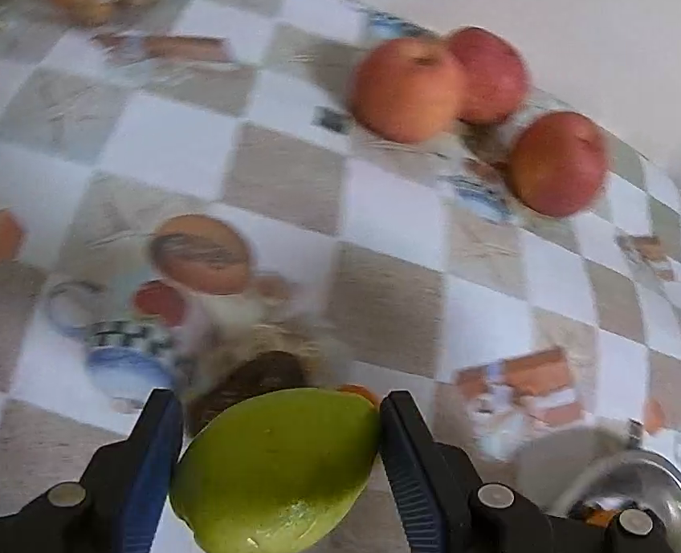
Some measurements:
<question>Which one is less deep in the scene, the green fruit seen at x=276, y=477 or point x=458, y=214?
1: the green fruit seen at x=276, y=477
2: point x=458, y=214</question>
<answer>1</answer>
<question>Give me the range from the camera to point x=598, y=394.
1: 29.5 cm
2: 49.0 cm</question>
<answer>1</answer>
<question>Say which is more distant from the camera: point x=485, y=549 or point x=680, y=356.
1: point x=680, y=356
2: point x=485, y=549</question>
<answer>1</answer>
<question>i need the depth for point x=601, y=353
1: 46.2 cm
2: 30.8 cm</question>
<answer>2</answer>
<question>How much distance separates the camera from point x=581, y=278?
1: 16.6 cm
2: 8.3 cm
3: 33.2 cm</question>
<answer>3</answer>
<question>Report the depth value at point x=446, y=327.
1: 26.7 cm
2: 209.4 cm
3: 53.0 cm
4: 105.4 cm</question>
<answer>1</answer>
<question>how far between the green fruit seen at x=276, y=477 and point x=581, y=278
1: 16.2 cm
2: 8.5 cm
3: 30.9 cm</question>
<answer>3</answer>
